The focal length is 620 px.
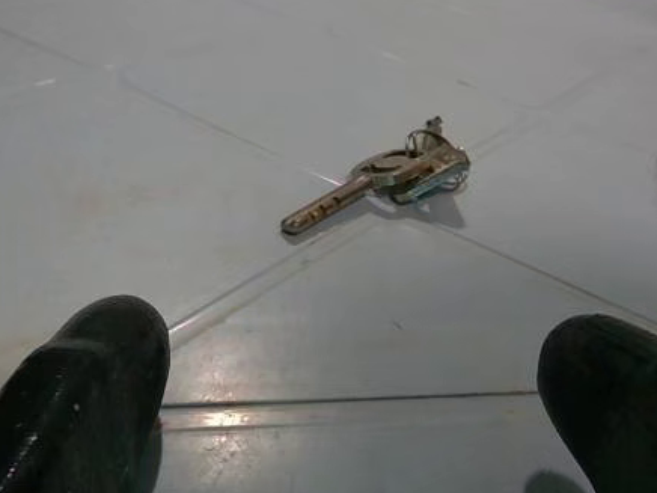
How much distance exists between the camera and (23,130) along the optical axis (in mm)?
166

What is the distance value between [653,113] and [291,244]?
200 millimetres

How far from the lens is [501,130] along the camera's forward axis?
0.224 meters

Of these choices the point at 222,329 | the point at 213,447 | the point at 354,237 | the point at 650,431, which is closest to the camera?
the point at 650,431

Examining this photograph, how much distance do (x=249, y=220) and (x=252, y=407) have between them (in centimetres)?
5.7

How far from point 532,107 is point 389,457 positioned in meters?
0.184

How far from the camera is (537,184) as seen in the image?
19.6 cm

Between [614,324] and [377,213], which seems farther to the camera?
[377,213]

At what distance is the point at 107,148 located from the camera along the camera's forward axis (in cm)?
16.7

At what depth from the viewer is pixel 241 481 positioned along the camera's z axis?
96mm

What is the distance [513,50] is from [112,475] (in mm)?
287

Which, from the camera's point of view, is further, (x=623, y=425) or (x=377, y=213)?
(x=377, y=213)

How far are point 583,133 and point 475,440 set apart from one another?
163 millimetres

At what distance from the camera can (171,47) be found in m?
0.230

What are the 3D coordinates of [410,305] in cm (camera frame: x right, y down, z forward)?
(1.9, 1.3, 13.9)

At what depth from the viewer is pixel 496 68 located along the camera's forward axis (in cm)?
28.0

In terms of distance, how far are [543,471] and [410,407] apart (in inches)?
1.02

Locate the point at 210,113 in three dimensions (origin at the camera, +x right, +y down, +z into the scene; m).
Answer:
(-0.037, -0.041, 0.193)

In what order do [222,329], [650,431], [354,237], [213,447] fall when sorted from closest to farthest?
1. [650,431]
2. [213,447]
3. [222,329]
4. [354,237]

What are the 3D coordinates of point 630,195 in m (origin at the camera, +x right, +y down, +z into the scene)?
(0.099, -0.017, 0.202)

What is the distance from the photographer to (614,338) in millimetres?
86

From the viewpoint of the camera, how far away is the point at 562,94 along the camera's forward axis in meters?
0.268

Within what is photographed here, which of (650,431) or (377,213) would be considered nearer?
(650,431)
